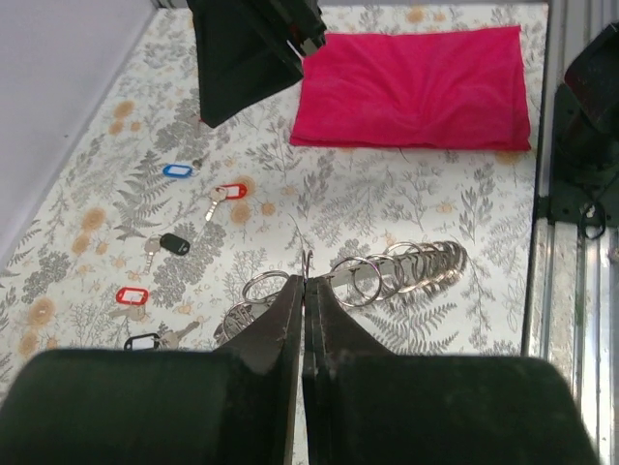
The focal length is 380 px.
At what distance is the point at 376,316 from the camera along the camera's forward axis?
1.374 ft

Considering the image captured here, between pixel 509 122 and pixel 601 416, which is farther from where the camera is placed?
pixel 509 122

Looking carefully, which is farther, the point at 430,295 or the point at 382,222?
the point at 382,222

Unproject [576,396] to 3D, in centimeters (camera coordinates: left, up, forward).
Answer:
(-25.0, -15.0, 35.0)

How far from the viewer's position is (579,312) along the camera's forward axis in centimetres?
37.9

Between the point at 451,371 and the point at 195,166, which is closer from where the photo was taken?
the point at 451,371

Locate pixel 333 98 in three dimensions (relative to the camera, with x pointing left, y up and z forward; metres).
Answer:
(-0.030, 0.195, 0.527)

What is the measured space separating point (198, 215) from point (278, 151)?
144 millimetres

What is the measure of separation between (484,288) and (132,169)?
52.8cm

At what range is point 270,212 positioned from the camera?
0.50 metres

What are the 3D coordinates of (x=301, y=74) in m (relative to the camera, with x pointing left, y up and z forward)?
(0.006, 0.093, 0.213)

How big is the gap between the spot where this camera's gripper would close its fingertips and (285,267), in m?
0.32

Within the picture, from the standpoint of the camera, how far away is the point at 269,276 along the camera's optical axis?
0.47 meters

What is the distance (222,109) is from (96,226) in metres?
0.41

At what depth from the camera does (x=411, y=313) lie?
412mm

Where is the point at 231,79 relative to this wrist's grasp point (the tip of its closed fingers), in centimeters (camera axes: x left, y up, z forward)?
(4.5, 11.4, 7.8)

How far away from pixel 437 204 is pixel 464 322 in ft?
0.47

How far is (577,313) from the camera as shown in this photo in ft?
1.24

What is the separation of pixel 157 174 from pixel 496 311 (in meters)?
0.50

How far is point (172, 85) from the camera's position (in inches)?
25.61

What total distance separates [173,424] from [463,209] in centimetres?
46.4

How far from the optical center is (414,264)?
0.43m

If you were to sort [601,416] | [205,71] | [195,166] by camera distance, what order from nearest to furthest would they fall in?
1. [205,71]
2. [601,416]
3. [195,166]

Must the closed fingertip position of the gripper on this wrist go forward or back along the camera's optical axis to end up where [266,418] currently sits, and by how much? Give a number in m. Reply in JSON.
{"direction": "back", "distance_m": 0.094}

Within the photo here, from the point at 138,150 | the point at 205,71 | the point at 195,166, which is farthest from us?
the point at 138,150

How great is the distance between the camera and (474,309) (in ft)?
1.31

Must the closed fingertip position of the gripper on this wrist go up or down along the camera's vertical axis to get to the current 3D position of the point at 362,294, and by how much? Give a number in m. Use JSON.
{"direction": "down", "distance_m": 0.047}
